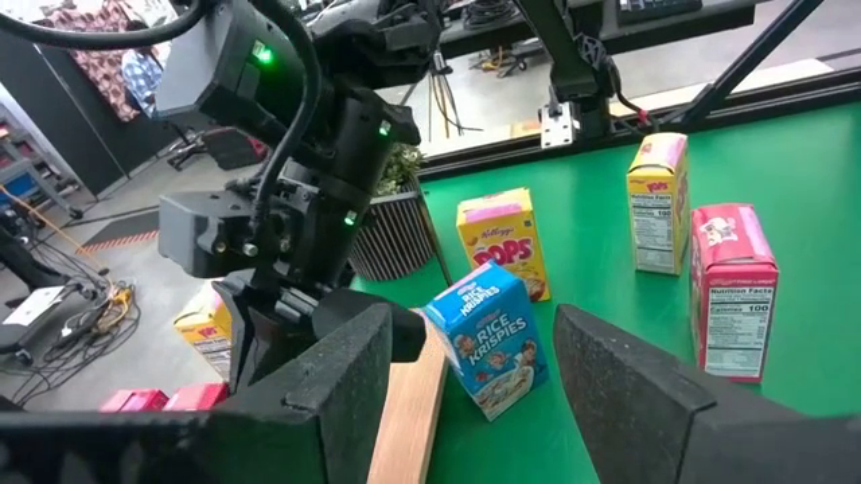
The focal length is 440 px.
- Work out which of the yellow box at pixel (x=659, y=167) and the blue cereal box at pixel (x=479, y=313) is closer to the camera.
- The blue cereal box, by the look of it.
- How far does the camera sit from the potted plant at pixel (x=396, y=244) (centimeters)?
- Around 55.1cm.
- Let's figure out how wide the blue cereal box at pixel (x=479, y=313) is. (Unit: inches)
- Around 3.0in across.
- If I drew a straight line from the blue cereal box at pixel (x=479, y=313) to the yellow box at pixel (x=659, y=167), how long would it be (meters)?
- About 0.215m.
